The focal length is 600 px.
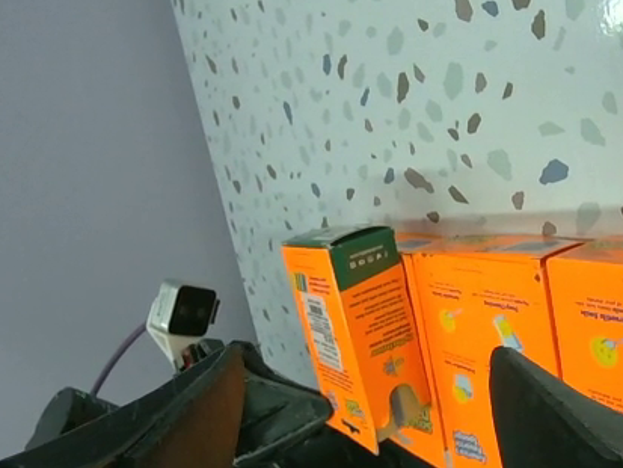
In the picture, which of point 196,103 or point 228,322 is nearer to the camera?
point 196,103

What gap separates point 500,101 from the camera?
1.018ft

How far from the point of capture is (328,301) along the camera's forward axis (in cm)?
35.1

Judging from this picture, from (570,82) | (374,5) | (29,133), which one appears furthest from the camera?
(29,133)

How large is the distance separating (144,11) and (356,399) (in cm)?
60.5

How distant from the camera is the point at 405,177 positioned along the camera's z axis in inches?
15.95

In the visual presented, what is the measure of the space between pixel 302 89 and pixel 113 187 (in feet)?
1.19

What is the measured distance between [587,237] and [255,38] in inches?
14.95

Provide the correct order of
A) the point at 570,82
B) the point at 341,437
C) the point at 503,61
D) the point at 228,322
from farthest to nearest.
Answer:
the point at 228,322 → the point at 341,437 → the point at 503,61 → the point at 570,82

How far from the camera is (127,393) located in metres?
0.79

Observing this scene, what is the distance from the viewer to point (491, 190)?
332 mm

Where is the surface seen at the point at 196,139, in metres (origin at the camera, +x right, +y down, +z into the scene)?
(-0.148, -0.122, 0.810)

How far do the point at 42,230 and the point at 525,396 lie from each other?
73.0 centimetres

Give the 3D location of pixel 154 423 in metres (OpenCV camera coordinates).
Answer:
(-0.025, 0.030, 0.094)

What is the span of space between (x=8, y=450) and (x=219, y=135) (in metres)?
0.46

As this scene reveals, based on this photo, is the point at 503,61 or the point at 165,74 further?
the point at 165,74

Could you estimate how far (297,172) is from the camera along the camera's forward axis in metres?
0.55

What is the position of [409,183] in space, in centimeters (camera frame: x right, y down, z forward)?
(6.7, -3.4, 40.2)

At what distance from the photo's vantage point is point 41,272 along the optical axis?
744mm

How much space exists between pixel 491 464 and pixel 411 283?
11.5 cm

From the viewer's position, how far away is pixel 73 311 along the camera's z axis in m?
0.76

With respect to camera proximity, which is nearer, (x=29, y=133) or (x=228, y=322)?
(x=29, y=133)

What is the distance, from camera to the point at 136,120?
780 mm
